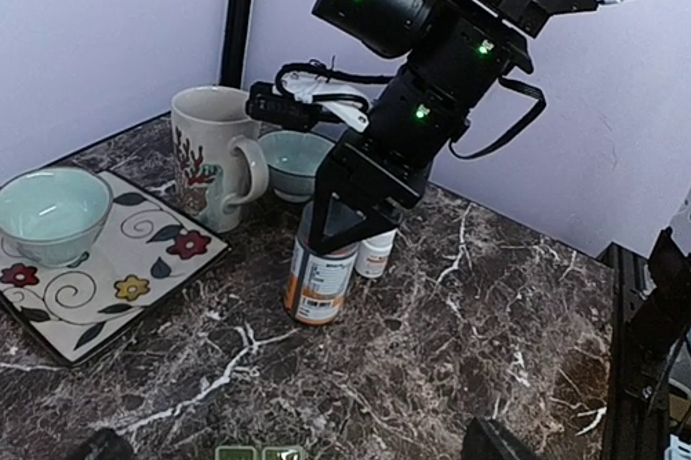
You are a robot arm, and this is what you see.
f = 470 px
<question>Which direction, right or left, would the mug travel in this view if relocated farther from the gripper on the same side?</question>
<answer>left</answer>
<question>Once the photo is flipped top to bottom, which side of the frame holds the floral-patterned tray at column 75, row 307, left or right?</question>
<answer>left</answer>
<question>Which has fewer pixel columns between it and the image's left edge: the mug or the white bottle at column 373, row 256?</question>
<answer>the mug</answer>
<question>Would a small pan to the right move the floral-patterned tray at column 75, row 307 closer to the edge of the picture?</question>
<answer>yes</answer>
<question>Which border of the image, left or right, is farther from the pale green bowl at column 50, row 211?</question>
<answer>right</answer>
<question>If objects in the photo were listed from top to bottom, which of the white bottle at column 373, row 256 or the mug would come earlier?</question>
<answer>the mug</answer>
